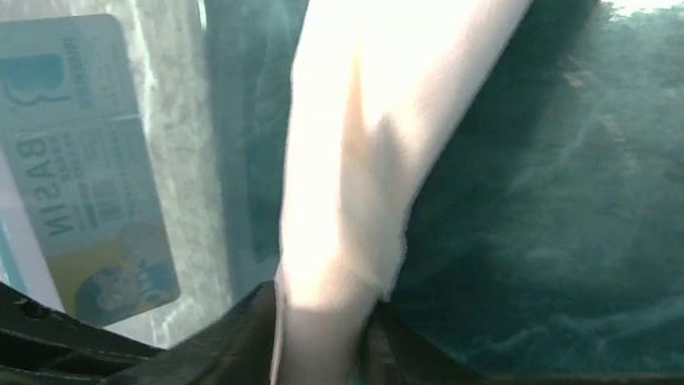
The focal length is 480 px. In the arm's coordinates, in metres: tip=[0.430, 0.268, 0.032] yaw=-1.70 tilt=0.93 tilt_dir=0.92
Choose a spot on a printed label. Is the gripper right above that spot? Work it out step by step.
Printed label: at (51, 75)
Going straight down, the gripper lands at: (352, 275)
Error right in the picture ~ -0.086 m
Error up in the picture ~ 0.060 m
Picture right, in the arm's axes = (cos(yaw), sin(yaw)) = (cos(-1.70), sin(-1.70)) = (-0.129, -0.992)
Picture up, in the arm's axes = (-sin(yaw), cos(yaw)) = (0.992, -0.129)
Move = error right * picture right + error up * picture up = -0.086 * (-0.129, -0.992) + 0.060 * (0.992, -0.129) = (0.071, 0.078) m
New position = tip + move = (0.430, 0.268) + (0.071, 0.078) = (0.501, 0.346) m
Distance to move = sqrt(0.071**2 + 0.078**2) = 0.105 m
Lined up (within 0.02 m)? 0.105 >= 0.02, so no
